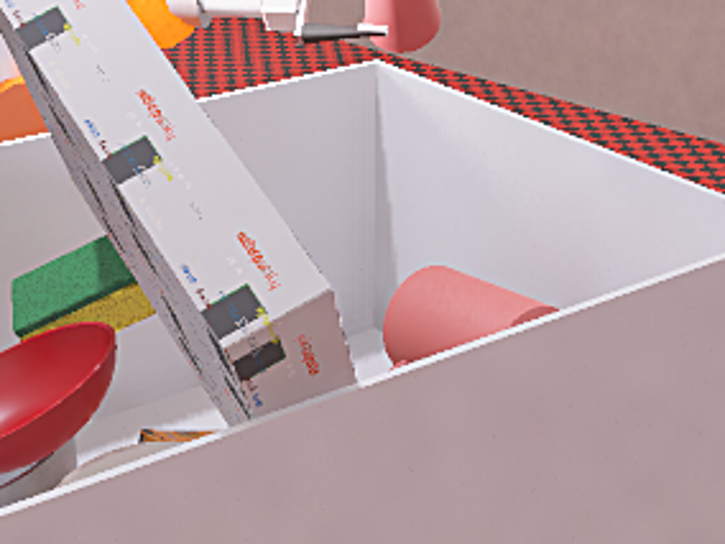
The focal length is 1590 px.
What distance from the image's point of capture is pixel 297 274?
2.184ft

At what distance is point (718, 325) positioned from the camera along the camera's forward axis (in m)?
0.872

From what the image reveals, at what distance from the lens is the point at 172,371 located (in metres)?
1.157

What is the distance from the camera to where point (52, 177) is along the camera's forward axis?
3.426ft

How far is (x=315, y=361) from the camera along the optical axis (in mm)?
693

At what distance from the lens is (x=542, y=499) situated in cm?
82.9

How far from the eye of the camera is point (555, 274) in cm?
107.1

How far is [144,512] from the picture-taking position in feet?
2.189

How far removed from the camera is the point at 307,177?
46.24 inches
